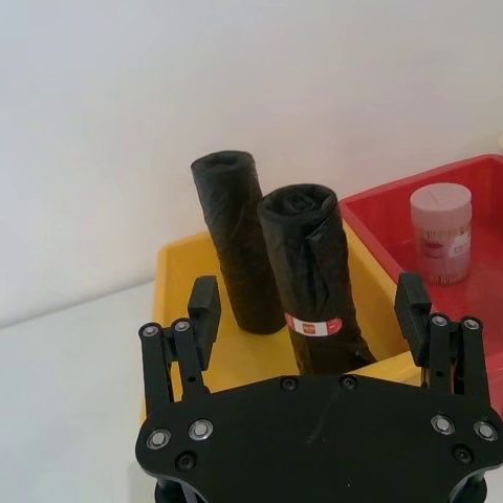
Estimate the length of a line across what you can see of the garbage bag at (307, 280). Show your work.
Actual size ≈ 3.9 cm
Endpoints: (278, 288), (349, 271)
Size in the image = √((349 − 278)² + (288 − 271)²) = 73 px
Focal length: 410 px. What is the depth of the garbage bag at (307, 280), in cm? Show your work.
Distance = focal length × actual size ÷ size in the image = 410 × 3.9 ÷ 73 = 21.9 cm
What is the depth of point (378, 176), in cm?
52.7
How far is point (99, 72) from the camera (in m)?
0.40
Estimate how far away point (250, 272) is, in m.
0.32
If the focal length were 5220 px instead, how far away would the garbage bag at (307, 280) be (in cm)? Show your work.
Distance = focal length × actual size ÷ size in the image = 5220 × 3.9 ÷ 73 = 278.9 cm
